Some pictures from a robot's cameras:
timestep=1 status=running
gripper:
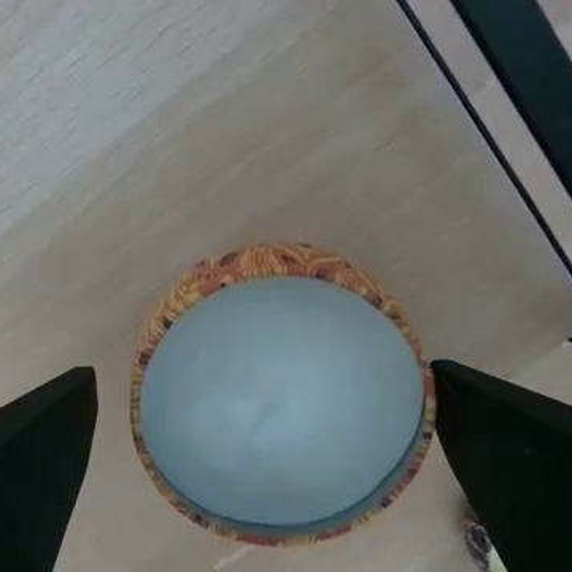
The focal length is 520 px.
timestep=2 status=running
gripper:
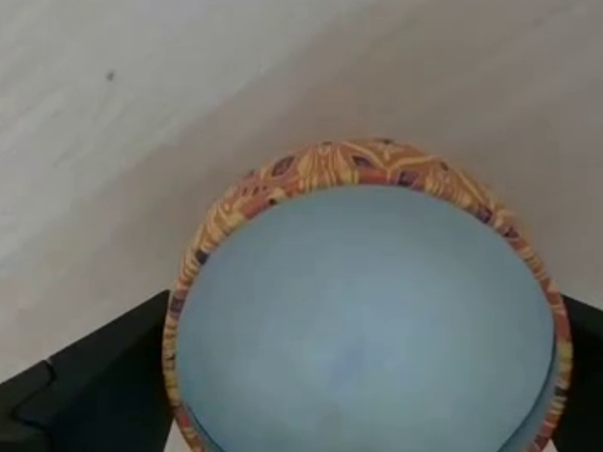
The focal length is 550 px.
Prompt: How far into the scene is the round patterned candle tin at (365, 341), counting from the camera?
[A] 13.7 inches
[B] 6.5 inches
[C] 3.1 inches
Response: [C] 3.1 inches

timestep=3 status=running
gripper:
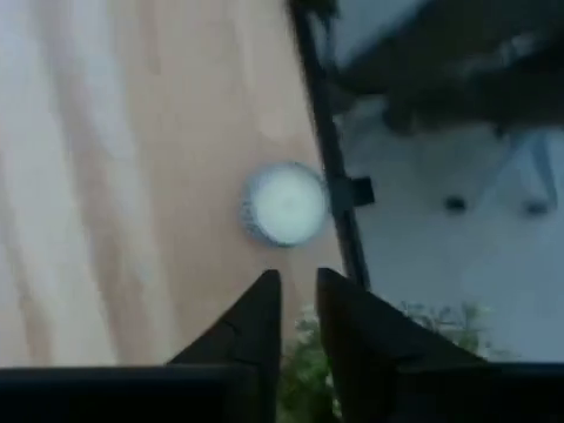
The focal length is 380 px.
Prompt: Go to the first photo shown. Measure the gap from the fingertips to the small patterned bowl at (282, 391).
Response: 0.5 inches

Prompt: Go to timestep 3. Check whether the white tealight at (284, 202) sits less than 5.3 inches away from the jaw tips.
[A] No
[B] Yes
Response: [A] No

